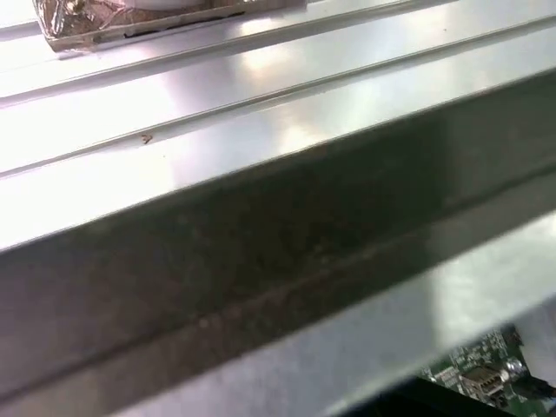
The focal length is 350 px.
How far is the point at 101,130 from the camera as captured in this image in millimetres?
191

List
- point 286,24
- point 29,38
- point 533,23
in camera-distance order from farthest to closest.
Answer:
1. point 533,23
2. point 286,24
3. point 29,38

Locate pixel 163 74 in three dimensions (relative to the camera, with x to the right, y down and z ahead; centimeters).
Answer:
(-6.7, -8.2, 20.4)

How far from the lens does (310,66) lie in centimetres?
22.1

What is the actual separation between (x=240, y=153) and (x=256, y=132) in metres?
0.017

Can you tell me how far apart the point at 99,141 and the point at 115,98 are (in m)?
0.027

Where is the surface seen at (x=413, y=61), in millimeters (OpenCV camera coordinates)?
(94, -103, 234)

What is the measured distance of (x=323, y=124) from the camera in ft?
0.697

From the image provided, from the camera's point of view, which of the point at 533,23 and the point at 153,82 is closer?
the point at 153,82

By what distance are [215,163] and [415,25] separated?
0.175 metres

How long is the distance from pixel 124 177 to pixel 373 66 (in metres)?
0.171

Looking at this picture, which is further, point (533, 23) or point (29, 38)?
point (533, 23)

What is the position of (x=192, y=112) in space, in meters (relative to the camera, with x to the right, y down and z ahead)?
(-0.049, -0.059, 0.203)

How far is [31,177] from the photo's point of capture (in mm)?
177

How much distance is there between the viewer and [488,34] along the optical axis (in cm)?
25.2

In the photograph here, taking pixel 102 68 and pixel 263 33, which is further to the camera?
pixel 263 33

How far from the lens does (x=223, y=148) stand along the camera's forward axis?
0.654ft

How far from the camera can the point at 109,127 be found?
19.2 centimetres

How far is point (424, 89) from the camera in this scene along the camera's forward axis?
0.230 meters

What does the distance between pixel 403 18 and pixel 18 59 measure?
0.798ft

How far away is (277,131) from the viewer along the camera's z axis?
206 mm

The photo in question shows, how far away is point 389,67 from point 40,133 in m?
0.215

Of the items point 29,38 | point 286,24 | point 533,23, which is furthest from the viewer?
point 533,23
